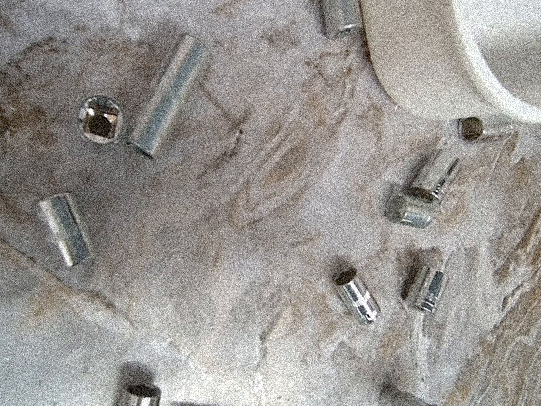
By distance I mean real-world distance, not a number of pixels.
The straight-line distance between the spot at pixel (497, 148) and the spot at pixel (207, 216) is one hundred eighty-nine millimetres.
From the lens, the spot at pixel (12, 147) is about one hundred forty-five millimetres away.
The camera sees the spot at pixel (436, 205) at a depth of two hundred sixteen millimetres.
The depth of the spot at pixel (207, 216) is one hundred seventy-eight millimetres.
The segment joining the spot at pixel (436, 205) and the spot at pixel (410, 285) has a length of forty-four millimetres.
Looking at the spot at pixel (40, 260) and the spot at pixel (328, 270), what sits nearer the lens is the spot at pixel (40, 260).
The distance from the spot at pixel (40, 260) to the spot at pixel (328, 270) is one hundred twenty-nine millimetres.
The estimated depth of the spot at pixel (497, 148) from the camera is two hundred fifty-six millimetres.
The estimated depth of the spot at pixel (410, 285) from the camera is two hundred twenty-eight millimetres.
